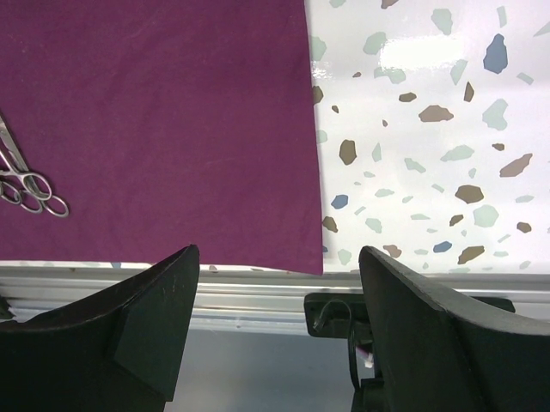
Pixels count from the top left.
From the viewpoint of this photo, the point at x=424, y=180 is 24.9 cm away.
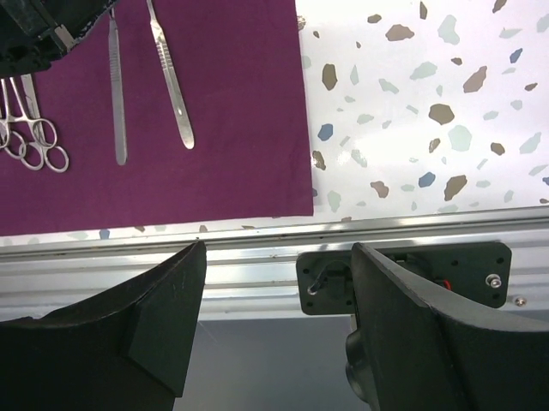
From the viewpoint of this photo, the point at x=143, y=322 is 8.2 cm away.
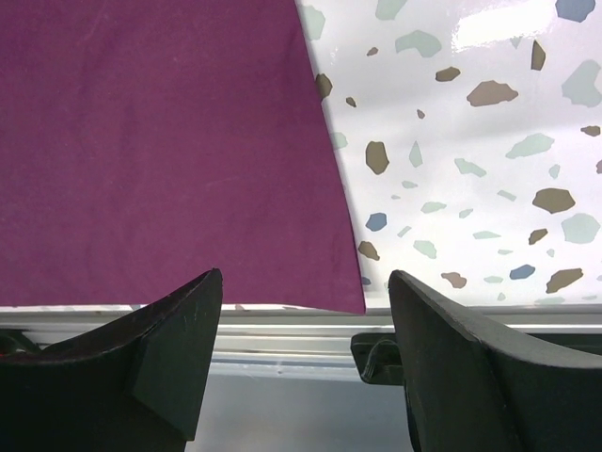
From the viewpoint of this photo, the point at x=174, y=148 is 22.0 cm away.
